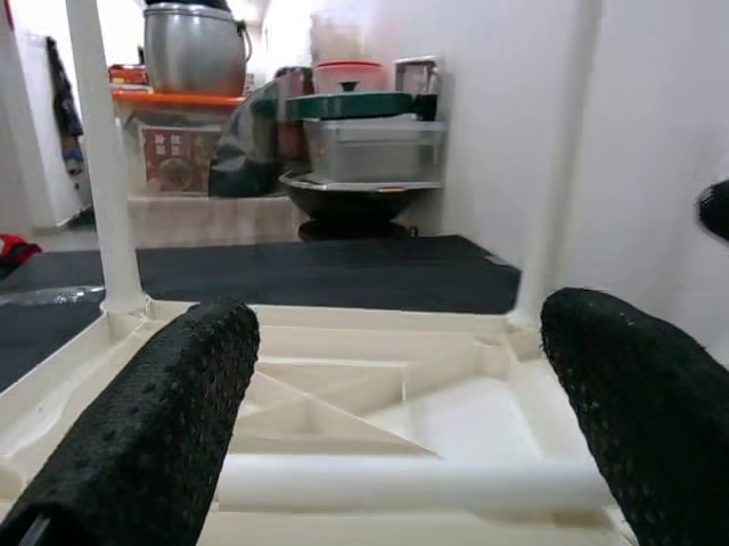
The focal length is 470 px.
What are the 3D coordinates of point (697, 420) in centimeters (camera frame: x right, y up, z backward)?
(4.3, -2.0, -6.1)

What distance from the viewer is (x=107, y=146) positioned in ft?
1.394

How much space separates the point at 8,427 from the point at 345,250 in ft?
1.793

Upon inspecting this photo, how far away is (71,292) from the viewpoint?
1.875 feet

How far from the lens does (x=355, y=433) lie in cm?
31.3

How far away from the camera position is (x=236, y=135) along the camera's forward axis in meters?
1.136

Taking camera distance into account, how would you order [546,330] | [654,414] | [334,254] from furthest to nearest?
[334,254]
[546,330]
[654,414]

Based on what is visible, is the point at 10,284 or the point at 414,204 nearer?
the point at 10,284

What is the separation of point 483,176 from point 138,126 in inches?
32.21

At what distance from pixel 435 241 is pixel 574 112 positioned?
468 mm

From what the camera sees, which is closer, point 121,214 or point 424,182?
point 121,214

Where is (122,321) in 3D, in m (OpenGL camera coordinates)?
(-0.245, -0.050, -0.455)

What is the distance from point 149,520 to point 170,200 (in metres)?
1.204

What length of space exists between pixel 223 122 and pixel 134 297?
0.773 m

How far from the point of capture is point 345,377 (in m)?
0.392

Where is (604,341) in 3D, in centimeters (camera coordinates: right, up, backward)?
(4.0, -1.2, -7.9)

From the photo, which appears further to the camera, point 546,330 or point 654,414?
point 546,330

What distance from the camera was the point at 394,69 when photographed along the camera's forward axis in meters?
1.115

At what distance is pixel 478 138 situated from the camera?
32.31 inches

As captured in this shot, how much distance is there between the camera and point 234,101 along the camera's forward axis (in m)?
1.115

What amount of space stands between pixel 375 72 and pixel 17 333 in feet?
3.018

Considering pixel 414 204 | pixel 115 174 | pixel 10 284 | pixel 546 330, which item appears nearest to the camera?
pixel 546 330

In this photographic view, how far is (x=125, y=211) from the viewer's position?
45.4 cm
